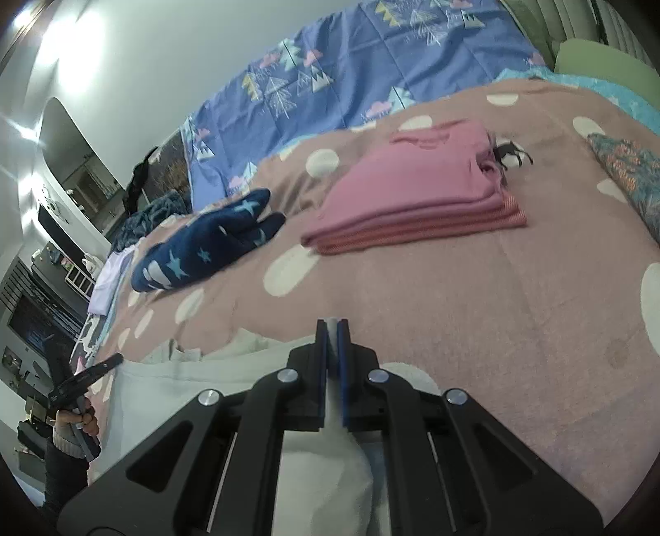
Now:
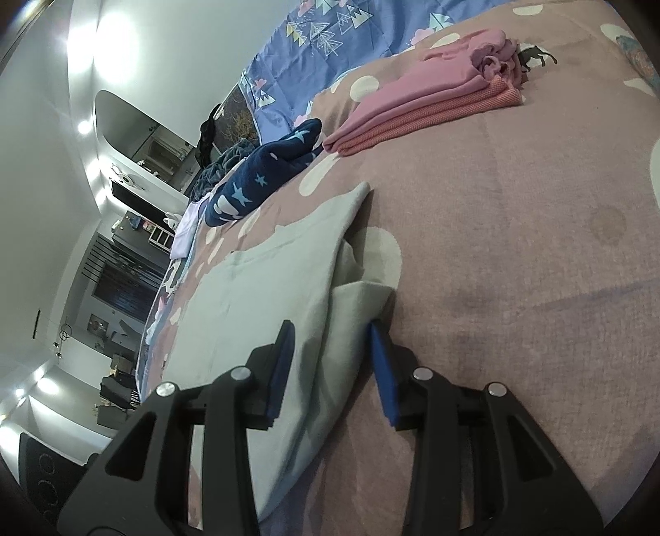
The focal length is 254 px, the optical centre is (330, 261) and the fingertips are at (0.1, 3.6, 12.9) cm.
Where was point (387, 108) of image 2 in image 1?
[389, 211]
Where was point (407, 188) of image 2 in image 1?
[443, 323]
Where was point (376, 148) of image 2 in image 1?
[372, 254]
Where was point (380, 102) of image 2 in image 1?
[378, 201]
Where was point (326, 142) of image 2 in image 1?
[300, 232]
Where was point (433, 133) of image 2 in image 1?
[448, 250]
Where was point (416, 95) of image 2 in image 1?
[425, 203]
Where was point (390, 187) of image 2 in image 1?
[414, 316]
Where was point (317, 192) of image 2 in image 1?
[299, 298]
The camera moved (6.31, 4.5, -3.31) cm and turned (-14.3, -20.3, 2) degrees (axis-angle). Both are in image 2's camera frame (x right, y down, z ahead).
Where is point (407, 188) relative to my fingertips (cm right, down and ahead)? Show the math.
In image 1: (443, 323)
Lens distortion: small
With the camera's turn undone = (443, 323) rotated by (14.3, 20.3, -2) degrees = (573, 259)
Parallax in x = 573 - 407 = 166 px
Pixels from centre = 573 - 330 = 243 px
Depth = (focal length * move right - pixels from centre * move ahead) / parallax = (254 * 6.31 - 243 * (-3.31)) / 166 = (1602.74 - (-804.33)) / 166 = 2407.07 / 166 = 14.5 cm
Right of the camera ≈ 4.7 cm
Down from the camera ≈ -4.4 cm
Offset = (right, down, depth) - fingertips = (4.7, -4.4, 14.5) - (0.1, 3.6, 12.9) = (4.6, -8.0, 1.6) cm
Is that point where the fingertips would close? no
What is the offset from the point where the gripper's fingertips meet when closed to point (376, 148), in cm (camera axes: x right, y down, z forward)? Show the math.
In image 1: (372, 254)
Lens distortion: small
With the camera's turn undone = (372, 254) rotated by (14.3, 20.3, -2) degrees = (478, 179)
Parallax in x = 478 - 376 = 102 px
Pixels from centre = 478 - 330 = 148 px
Depth = (focal length * move right - pixels from centre * move ahead) / parallax = (254 * 6.31 - 148 * (-3.31)) / 102 = (1602.74 - (-489.88)) / 102 = 2092.62 / 102 = 20.5 cm
Right of the camera ≈ 4.0 cm
Down from the camera ≈ -9.9 cm
Offset = (right, down, depth) - fingertips = (4.0, -9.9, 20.5) - (0.1, 3.6, 12.9) = (3.9, -13.5, 7.6) cm
Is that point where the fingertips would close? no
